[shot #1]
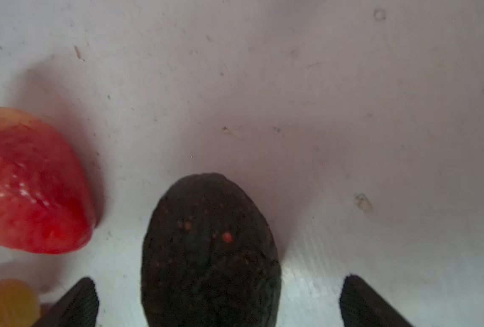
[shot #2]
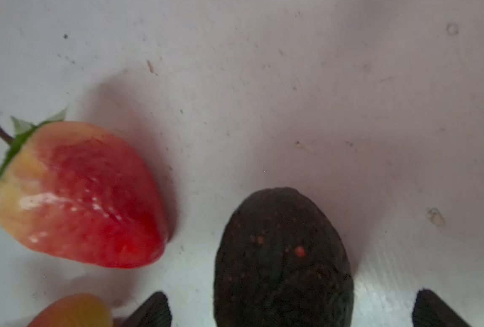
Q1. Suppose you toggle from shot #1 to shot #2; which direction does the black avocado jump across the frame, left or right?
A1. right

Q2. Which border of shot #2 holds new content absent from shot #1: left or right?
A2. left

